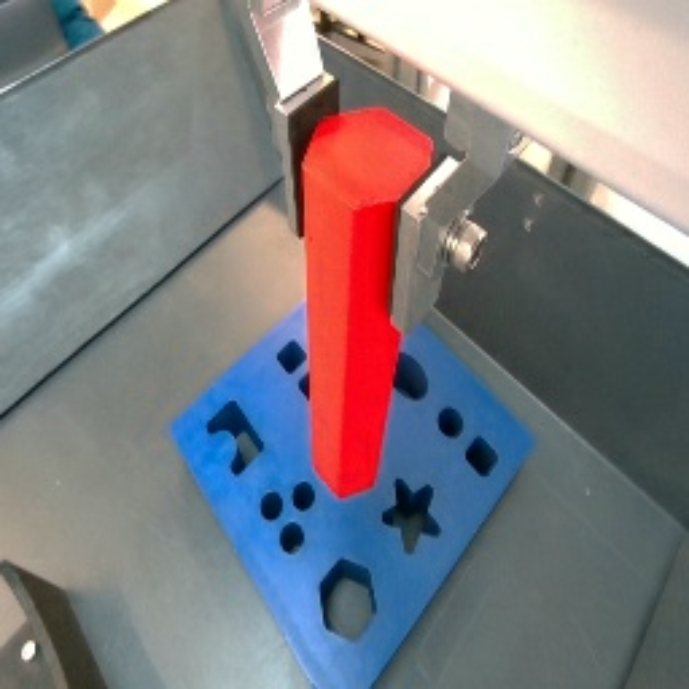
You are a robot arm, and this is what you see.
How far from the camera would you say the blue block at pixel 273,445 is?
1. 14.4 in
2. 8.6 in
1
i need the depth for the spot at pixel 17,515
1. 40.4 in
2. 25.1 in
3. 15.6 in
3
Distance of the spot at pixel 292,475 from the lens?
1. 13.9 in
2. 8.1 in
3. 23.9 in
1
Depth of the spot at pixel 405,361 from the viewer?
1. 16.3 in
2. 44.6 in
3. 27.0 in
1
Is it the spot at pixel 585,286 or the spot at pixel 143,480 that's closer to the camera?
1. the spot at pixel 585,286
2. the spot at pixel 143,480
1
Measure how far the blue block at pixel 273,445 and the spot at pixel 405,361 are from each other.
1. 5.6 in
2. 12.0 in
1
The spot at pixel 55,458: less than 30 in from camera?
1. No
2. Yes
2
